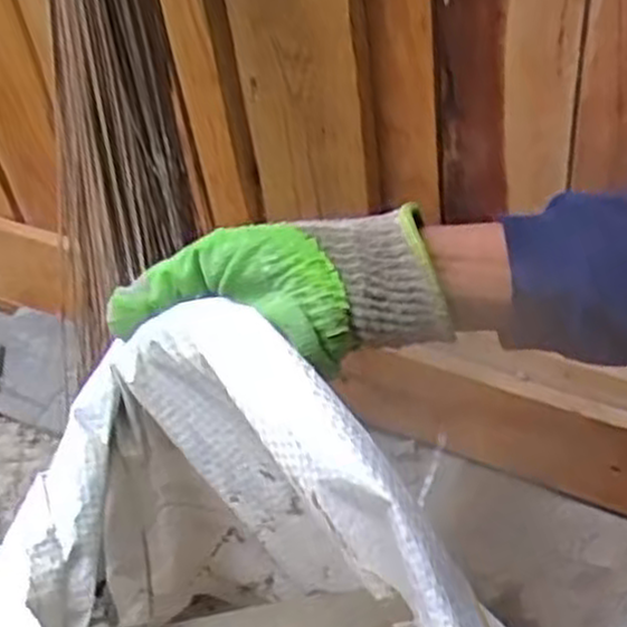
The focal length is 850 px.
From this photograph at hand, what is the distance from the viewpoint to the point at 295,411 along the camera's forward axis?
0.354 m

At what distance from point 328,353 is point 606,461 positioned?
0.291m

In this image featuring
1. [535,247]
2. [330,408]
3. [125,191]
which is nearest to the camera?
[330,408]

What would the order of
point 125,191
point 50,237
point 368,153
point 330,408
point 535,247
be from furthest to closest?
1. point 50,237
2. point 368,153
3. point 125,191
4. point 535,247
5. point 330,408

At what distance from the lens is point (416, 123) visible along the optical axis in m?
0.591

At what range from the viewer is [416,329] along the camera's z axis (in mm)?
421

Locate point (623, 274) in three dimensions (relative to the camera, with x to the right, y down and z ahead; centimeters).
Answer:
(14.9, -2.0, 40.1)

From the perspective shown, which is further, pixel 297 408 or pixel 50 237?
pixel 50 237

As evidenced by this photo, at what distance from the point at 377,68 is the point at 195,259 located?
204 millimetres

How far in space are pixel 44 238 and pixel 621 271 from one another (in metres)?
0.599

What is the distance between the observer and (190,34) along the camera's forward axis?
2.062ft

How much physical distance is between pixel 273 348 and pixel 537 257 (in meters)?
0.141

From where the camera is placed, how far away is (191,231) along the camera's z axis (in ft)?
1.873

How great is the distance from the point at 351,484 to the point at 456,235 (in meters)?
0.160

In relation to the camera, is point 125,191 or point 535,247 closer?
point 535,247

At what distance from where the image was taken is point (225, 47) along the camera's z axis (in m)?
0.636

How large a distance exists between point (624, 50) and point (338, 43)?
0.178m

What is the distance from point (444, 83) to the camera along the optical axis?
0.566 m

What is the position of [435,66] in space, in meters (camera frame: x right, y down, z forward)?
(0.079, -0.153, 0.562)

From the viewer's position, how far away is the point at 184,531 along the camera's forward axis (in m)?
0.532

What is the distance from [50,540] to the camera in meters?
0.419

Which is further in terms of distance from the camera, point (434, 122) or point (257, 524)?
point (434, 122)

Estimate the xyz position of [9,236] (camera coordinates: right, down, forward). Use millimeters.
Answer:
(-275, -65, 863)
